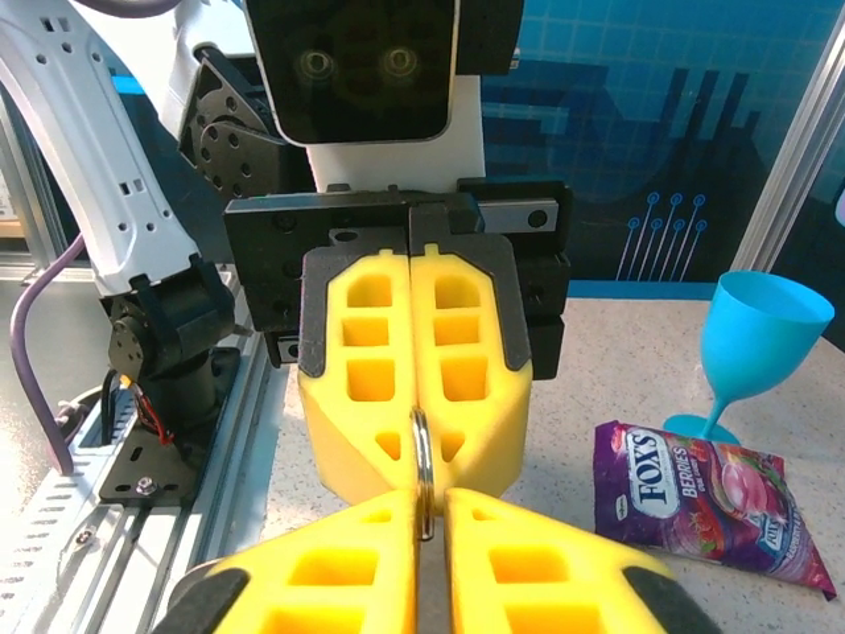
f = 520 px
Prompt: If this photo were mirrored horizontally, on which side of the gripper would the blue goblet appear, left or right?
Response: left

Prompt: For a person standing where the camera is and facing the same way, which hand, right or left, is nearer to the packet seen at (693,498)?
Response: right

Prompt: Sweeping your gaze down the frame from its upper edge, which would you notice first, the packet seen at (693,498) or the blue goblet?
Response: the blue goblet

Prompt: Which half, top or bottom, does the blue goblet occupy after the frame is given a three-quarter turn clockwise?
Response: top

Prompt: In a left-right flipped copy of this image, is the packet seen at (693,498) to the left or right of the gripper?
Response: left

